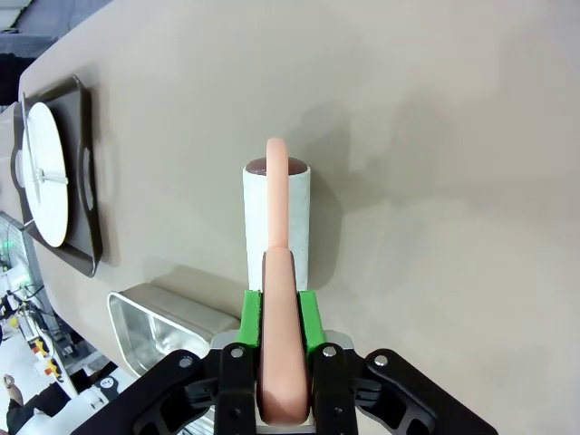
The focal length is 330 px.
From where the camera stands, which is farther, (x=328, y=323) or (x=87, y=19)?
(x=87, y=19)

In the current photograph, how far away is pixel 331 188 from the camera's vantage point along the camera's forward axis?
0.239 m

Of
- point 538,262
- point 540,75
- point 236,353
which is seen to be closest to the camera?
point 236,353

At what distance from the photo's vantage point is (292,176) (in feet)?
0.623

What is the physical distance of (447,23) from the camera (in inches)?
6.61

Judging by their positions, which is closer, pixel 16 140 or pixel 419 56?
pixel 419 56

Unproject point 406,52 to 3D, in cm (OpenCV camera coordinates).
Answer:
(7.6, -11.2, 18.7)

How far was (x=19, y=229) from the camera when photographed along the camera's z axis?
4.129ft

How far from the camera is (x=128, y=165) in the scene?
35.0cm

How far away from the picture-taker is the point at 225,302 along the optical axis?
32.5cm

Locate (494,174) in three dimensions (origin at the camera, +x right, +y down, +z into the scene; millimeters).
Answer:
(129, -31, 181)

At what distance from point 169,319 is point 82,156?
0.786ft

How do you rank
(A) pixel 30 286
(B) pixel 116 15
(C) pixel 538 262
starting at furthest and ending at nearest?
(A) pixel 30 286
(B) pixel 116 15
(C) pixel 538 262

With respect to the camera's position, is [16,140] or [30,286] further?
[30,286]

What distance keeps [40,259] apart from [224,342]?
79.8cm

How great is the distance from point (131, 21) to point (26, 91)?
42.7 centimetres

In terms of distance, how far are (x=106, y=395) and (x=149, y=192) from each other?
0.605 metres

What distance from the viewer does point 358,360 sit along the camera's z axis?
0.349 feet

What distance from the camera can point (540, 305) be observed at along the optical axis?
0.181m

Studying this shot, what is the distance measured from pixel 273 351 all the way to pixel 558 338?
22.1 centimetres

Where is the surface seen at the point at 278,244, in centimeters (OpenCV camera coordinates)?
(-0.6, 1.1, 17.4)

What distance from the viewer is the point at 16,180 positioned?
1.816 feet

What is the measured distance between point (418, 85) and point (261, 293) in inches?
6.29
